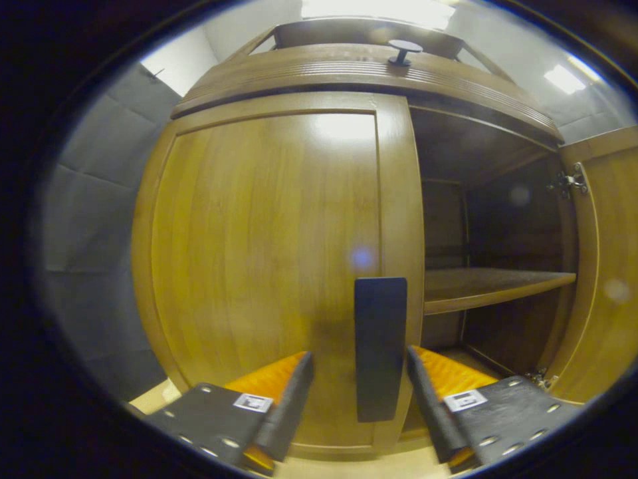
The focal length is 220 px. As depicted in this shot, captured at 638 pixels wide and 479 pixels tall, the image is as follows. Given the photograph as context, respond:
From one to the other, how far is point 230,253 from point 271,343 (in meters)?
0.068

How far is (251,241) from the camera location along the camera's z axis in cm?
12.2

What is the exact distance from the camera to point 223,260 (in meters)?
0.122

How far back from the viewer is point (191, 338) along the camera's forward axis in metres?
0.123

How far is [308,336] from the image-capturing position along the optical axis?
0.117 metres

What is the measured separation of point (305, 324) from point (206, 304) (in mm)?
68

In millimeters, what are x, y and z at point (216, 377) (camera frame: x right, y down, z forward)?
(-86, 119, 119)

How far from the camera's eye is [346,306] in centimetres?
11.7

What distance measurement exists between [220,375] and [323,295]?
0.115 metres

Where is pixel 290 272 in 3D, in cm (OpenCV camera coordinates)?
(-1.7, 2.1, 12.0)

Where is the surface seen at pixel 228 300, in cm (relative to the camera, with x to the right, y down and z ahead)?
(-5.8, 4.2, 12.1)

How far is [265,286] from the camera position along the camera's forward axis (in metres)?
0.120

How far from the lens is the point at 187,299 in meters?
0.124

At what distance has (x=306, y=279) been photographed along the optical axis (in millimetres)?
119

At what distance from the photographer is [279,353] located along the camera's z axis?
118 mm

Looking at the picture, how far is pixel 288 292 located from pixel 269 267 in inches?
0.77

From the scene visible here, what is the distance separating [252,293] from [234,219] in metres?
0.052

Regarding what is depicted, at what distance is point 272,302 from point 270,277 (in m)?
0.017
